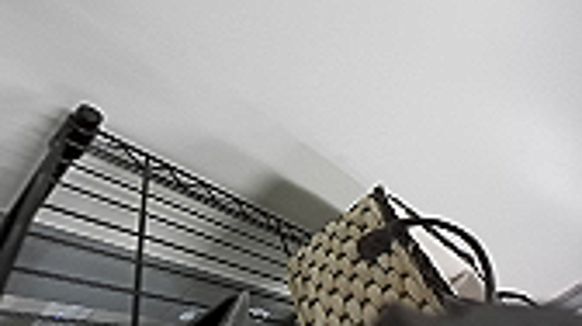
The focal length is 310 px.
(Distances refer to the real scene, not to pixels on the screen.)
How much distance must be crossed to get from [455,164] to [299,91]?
424mm

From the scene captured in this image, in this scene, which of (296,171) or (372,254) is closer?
(372,254)

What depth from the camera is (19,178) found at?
16.60 inches

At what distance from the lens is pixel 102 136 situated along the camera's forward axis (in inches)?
16.73

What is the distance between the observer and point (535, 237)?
1011mm

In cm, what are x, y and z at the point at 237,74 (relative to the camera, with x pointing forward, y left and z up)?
(43.5, 6.9, 13.6)

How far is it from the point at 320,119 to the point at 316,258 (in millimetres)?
232

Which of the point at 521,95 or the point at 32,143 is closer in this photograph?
the point at 32,143

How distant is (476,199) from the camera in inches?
31.12

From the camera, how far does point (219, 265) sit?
2.138ft

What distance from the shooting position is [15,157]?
15.95 inches

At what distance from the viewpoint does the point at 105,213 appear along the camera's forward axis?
51.0 centimetres

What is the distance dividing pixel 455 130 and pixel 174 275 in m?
0.628

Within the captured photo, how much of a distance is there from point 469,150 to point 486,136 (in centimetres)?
4.3

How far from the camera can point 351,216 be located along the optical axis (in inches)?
15.66

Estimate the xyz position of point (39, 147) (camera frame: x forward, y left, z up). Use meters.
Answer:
(0.407, 0.326, 0.032)

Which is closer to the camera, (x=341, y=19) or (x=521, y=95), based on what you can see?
(x=341, y=19)

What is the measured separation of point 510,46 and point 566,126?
32.1cm

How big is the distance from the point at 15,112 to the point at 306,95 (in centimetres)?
38.0

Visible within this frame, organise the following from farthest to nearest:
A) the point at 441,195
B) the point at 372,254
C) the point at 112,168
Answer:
1. the point at 441,195
2. the point at 112,168
3. the point at 372,254

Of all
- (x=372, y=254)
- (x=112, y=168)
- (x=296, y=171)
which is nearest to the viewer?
(x=372, y=254)

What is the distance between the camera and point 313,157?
0.567m

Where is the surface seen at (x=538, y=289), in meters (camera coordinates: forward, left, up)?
(1.345, -1.099, -0.515)
